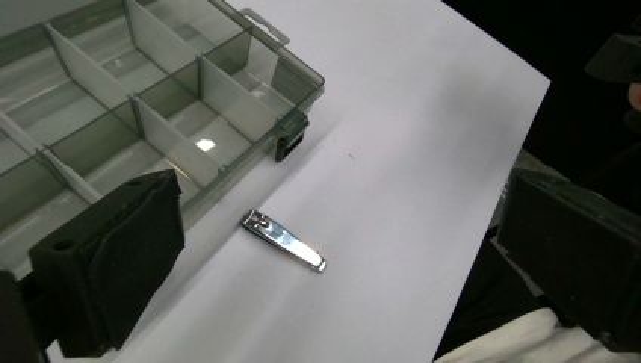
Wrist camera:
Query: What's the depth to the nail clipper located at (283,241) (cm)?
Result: About 19.9 centimetres
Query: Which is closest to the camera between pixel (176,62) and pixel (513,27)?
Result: Pixel (176,62)
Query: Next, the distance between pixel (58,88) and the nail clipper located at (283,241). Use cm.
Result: About 17.0 centimetres
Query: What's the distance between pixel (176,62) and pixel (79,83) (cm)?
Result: About 6.1 centimetres
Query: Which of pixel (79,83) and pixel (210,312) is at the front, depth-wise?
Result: Pixel (210,312)
